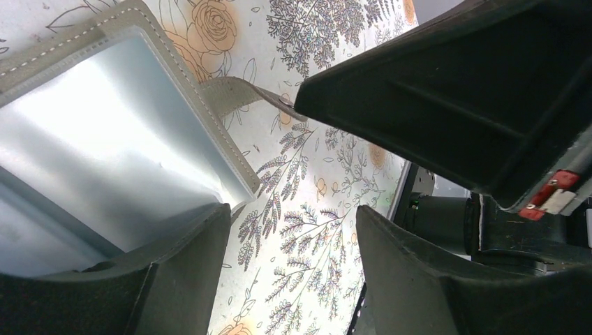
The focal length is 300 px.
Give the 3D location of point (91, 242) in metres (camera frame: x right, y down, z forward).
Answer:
(-0.073, 0.025, 0.105)

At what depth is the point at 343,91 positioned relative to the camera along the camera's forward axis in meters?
0.112

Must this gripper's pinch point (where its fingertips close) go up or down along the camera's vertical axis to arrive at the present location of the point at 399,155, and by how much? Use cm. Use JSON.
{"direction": "up", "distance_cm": 2.5}

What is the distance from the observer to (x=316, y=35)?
225mm

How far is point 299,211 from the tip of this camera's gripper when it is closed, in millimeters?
57

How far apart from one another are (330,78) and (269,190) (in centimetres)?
9.1

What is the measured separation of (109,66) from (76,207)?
0.160 ft

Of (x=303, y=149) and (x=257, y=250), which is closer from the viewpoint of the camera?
(x=257, y=250)

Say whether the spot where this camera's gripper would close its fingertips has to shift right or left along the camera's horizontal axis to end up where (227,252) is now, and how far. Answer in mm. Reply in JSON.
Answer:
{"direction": "left", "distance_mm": 35}

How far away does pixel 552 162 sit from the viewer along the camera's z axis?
0.092m

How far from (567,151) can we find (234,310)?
158 mm

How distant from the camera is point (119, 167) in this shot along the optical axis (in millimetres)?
109

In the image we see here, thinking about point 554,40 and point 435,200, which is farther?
point 435,200

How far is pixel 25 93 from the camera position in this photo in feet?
0.282

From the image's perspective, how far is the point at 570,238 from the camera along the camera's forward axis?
24.6 cm

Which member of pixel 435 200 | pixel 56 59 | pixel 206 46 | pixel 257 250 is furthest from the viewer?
pixel 435 200

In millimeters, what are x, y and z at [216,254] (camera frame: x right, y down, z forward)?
(-33, 34, 123)

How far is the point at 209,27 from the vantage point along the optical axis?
0.497 ft

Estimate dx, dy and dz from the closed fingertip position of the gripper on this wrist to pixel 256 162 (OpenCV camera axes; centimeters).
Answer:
(-2.2, -2.3, 2.6)

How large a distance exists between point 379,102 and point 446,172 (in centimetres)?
3.6

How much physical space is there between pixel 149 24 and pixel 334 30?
0.169 m

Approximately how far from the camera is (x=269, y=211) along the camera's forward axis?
182 mm

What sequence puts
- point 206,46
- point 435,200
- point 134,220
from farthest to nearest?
point 435,200 > point 206,46 > point 134,220

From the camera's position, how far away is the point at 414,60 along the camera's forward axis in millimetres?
103

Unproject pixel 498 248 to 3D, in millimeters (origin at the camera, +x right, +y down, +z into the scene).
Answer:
(178, 68, 262)

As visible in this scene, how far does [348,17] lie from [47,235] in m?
0.261
